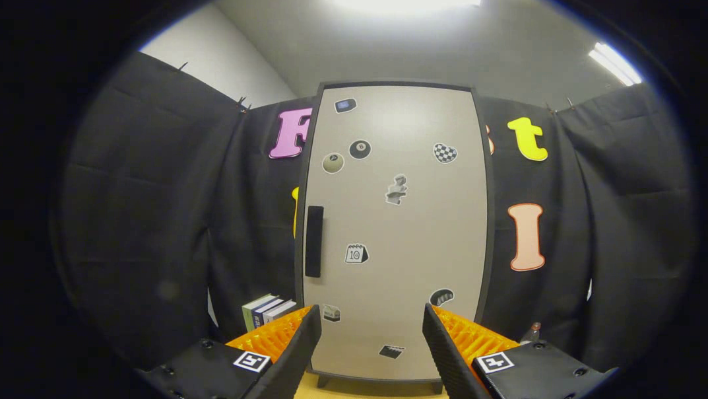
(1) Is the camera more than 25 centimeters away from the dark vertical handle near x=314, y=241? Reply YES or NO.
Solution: YES
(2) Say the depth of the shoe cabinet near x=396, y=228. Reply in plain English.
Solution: From where the picture was taken, the shoe cabinet near x=396, y=228 is about 38.1 centimeters away.
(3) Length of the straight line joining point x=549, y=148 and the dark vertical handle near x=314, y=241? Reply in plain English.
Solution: Point x=549, y=148 and the dark vertical handle near x=314, y=241 are 100.5 centimeters apart.
